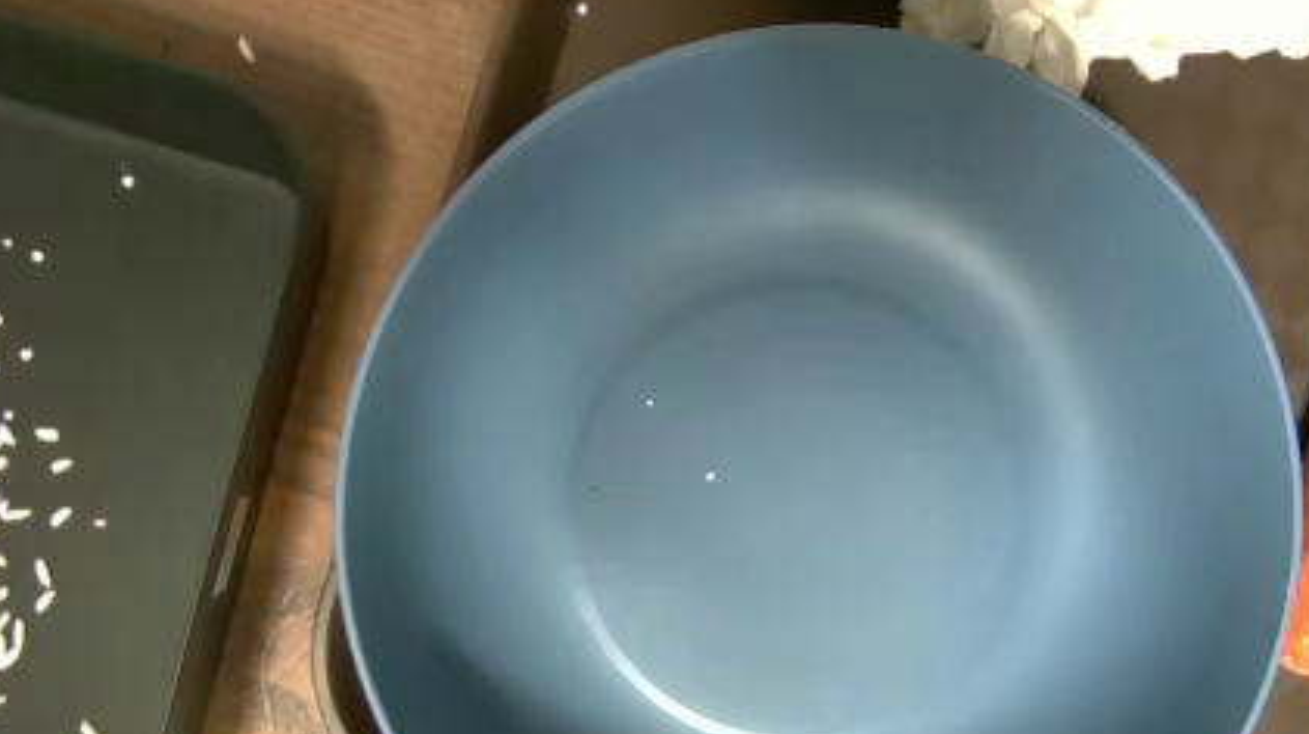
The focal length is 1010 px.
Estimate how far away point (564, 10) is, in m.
0.241
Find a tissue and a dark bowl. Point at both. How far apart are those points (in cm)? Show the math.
Tissue: at (1055, 17), depth ≈ 23.4 cm
Dark bowl: at (819, 461), depth ≈ 25.2 cm
Gap across the image ≈ 11.6 cm
Depth gap = 25.2 − 23.4 = 1.8 cm
Total distance = √(gap across the image² + depth gap²) = √(11.6² + 1.8²) = 11.7 cm
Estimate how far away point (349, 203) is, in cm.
24.2
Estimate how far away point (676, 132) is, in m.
0.214
